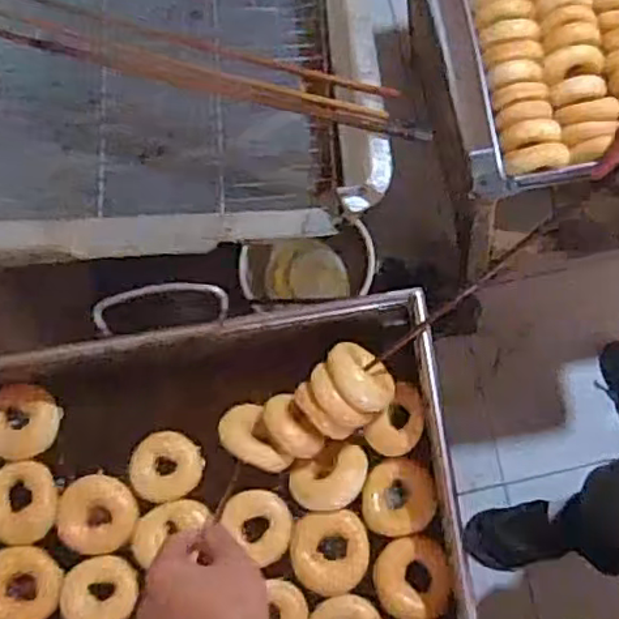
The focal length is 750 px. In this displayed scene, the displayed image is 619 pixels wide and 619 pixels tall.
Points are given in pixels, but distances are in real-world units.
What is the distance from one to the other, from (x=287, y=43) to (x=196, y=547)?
595mm

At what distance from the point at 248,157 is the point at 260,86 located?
0.112 metres

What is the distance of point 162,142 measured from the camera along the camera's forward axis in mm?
897

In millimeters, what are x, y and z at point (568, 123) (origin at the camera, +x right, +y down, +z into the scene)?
(288, -207, 785)

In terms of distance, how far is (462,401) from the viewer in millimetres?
1517

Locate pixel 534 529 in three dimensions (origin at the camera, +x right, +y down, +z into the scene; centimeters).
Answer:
(43.5, 41.5, 141.7)

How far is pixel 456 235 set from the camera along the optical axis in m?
1.425

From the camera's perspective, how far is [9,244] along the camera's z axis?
760 mm

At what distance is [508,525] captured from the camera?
4.682ft

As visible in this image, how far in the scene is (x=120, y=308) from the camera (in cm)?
74.6

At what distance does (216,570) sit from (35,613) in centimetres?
27.4

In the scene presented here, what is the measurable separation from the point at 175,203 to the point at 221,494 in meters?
0.325

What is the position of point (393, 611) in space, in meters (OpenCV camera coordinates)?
(0.084, 0.277, 0.718)

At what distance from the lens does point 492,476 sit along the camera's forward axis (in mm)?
1471

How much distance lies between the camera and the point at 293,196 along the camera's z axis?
2.827 feet

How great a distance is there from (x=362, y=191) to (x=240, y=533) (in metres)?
0.354

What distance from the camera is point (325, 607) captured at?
0.731 metres

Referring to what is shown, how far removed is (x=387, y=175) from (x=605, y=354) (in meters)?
0.931
